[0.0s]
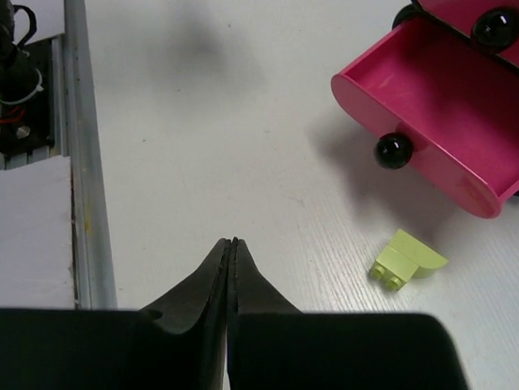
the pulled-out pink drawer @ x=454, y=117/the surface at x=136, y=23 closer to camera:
the pulled-out pink drawer @ x=454, y=117
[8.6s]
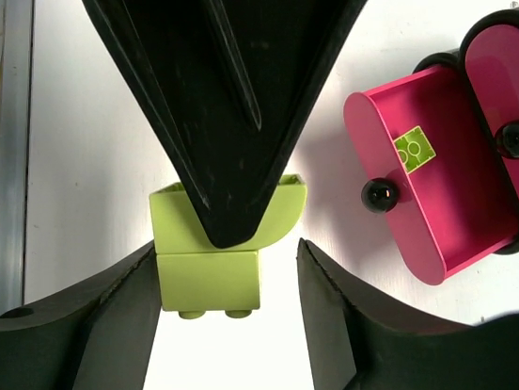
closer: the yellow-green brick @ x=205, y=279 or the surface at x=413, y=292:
the yellow-green brick @ x=205, y=279
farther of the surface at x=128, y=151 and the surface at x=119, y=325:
the surface at x=128, y=151
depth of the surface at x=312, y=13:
85 millimeters
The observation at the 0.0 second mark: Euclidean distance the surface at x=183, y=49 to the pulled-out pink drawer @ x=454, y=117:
365 millimeters
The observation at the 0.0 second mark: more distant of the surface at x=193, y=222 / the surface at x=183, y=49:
the surface at x=183, y=49
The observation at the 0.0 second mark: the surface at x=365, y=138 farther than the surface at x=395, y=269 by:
102 millimeters
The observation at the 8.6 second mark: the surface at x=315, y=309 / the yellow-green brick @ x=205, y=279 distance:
36 millimeters
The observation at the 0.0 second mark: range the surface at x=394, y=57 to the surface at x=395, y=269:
201 millimeters
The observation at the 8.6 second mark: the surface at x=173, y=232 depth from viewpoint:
113 millimeters
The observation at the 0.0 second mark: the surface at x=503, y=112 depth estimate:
319 millimeters
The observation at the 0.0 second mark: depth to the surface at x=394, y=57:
360 millimeters
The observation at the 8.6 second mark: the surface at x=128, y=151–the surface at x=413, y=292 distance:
336 millimeters
